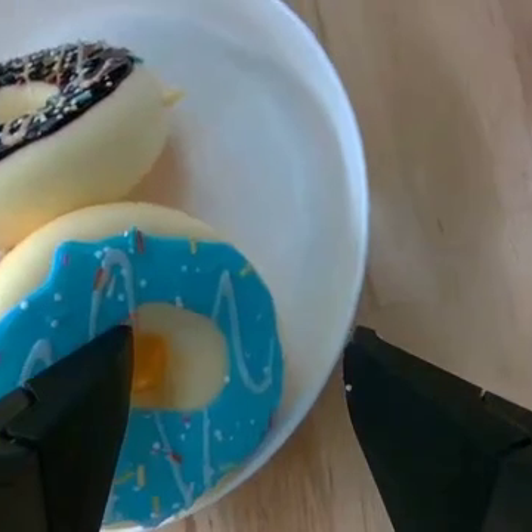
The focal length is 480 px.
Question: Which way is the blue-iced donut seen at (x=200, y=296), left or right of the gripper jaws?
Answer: left

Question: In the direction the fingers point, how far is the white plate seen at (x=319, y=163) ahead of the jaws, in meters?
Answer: 0.048 meters

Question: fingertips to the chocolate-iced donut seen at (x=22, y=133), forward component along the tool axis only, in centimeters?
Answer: 2.3 centimeters

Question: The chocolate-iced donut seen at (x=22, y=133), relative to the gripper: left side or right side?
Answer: left

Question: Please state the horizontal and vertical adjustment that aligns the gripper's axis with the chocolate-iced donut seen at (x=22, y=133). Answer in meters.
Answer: 0.054 meters left; 0.047 meters up

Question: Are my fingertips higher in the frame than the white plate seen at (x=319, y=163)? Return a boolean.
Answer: false

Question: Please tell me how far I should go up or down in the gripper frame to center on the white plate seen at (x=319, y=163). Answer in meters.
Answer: 0.037 meters up

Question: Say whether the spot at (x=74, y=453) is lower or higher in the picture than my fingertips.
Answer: lower

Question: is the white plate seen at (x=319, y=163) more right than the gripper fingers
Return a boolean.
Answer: true

